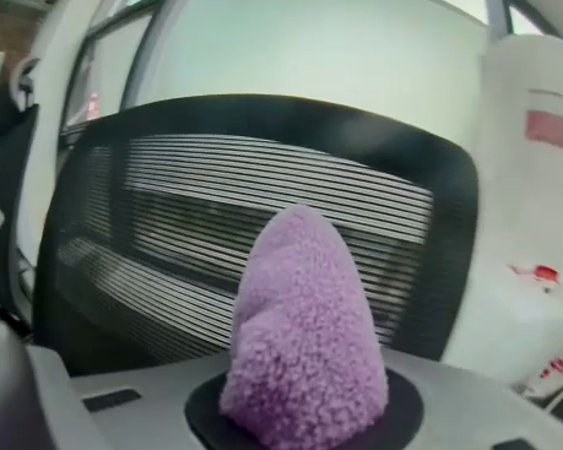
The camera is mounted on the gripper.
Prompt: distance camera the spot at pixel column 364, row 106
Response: 62.1 cm

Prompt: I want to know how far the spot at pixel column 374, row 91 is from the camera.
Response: 59.7 cm

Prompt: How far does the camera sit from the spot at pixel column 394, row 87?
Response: 57.3 cm

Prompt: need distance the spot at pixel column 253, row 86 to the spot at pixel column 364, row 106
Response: 45.5 cm

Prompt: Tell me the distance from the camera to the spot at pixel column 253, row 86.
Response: 69.7 cm

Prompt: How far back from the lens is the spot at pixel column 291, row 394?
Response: 4.5 cm

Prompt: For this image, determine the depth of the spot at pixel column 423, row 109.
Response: 56.3 cm

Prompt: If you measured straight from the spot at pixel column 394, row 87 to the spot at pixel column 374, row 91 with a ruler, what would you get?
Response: 8.5 cm

